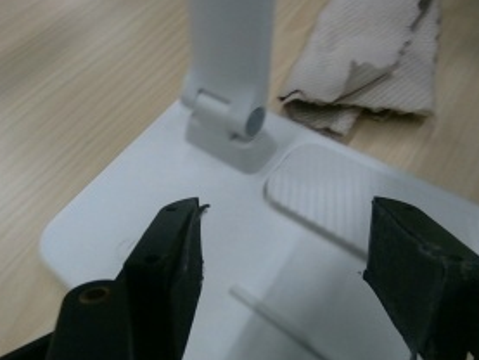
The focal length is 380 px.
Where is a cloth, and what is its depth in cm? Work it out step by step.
Location: (364, 66)
Endpoints: (296, 63), (434, 63)
Apparent size = 434 - 296 = 138 px
Actual size: about 8.1 cm
Depth = focal length * actual size / apparent size = 380 * 8.1 / 138 = 22.3 cm
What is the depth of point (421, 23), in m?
0.229
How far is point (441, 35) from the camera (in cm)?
23.9
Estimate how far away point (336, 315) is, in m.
0.136
